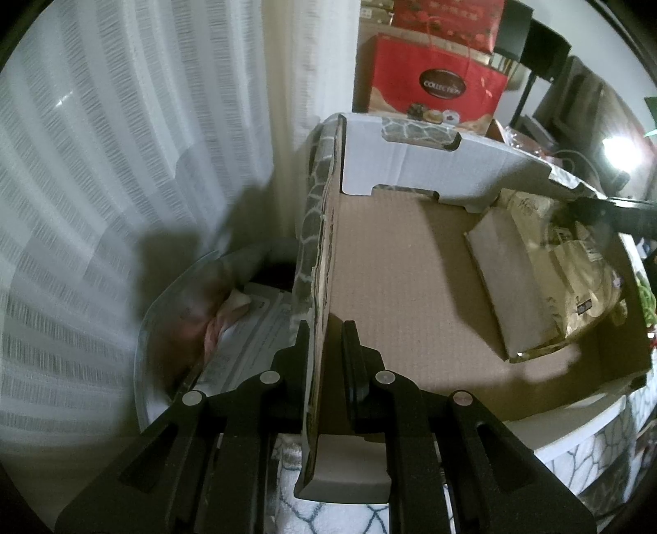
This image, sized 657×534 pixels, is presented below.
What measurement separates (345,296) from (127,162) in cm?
25.9

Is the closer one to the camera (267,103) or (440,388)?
(440,388)

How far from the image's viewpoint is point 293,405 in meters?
0.068

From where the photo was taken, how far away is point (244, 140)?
0.269m

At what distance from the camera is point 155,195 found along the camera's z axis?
240 millimetres

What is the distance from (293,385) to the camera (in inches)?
2.89

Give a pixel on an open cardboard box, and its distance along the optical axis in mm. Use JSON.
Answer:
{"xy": [403, 287], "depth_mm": 147}

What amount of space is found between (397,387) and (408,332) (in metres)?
0.066

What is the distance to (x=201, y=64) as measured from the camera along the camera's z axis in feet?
0.551

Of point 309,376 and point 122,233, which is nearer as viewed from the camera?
point 309,376

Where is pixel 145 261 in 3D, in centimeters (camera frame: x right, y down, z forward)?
(-21.9, -0.5, 25.1)

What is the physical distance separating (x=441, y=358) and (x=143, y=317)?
33.9 cm

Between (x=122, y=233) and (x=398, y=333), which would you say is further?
(x=122, y=233)

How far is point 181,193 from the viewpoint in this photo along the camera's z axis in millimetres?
275

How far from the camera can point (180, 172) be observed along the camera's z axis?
0.830ft

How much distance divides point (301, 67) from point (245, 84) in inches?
2.44

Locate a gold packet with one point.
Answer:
(554, 287)

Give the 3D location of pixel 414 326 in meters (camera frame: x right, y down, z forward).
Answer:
(0.049, 0.034, 0.135)

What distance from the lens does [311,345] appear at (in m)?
0.081
